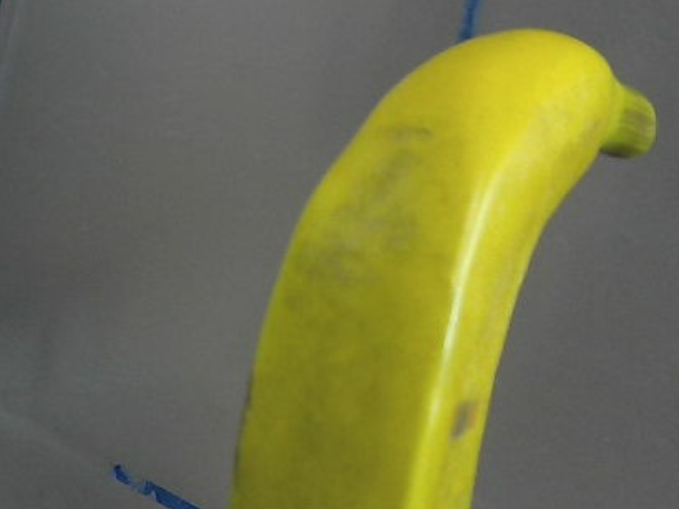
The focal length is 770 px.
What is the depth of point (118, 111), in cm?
55.6
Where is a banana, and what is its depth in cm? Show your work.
Position in the image: (419, 229)
Endpoints: (289, 249), (500, 347)
Apparent size = sqrt((500 - 289)^2 + (347 - 249)^2) = 233 px
True size: about 3.6 cm
Distance from the camera = focal length * true size / apparent size = 770 * 3.6 / 233 = 11.9 cm
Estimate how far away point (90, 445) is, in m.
0.529
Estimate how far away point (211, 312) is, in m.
0.495
